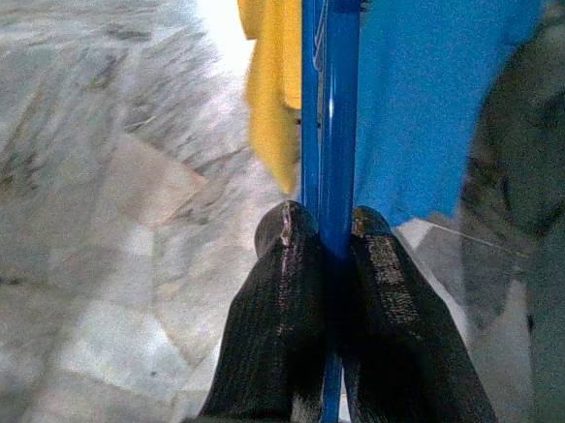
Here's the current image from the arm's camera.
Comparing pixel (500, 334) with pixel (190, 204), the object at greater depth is pixel (190, 204).
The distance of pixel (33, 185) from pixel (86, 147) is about 0.170 metres.
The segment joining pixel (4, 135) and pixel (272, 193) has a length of 0.775 metres.
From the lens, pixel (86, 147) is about 1.104 metres away.
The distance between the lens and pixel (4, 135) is 1.113 metres.
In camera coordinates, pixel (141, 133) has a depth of 1.150 metres.
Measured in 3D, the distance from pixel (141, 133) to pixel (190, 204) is 0.312 metres.
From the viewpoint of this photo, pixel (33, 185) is 1.015 metres away.
